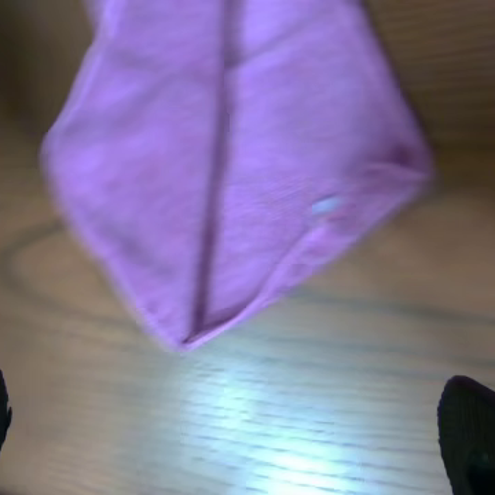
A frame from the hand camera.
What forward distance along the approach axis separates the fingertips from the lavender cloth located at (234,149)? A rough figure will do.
Looking down the gripper's axis, the fingertips are behind the lavender cloth located at (234,149) by 7 in.
